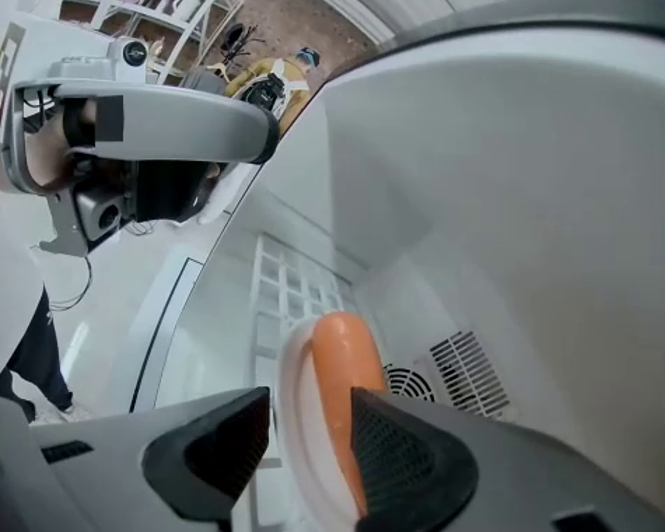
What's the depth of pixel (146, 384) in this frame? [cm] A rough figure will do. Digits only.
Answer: 24
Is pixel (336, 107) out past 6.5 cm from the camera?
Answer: Yes
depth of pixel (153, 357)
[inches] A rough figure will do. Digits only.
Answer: 11
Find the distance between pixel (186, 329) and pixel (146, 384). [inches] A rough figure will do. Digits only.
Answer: 5
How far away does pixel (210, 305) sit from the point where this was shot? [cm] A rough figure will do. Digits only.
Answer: 25
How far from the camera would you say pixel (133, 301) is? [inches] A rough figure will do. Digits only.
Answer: 35
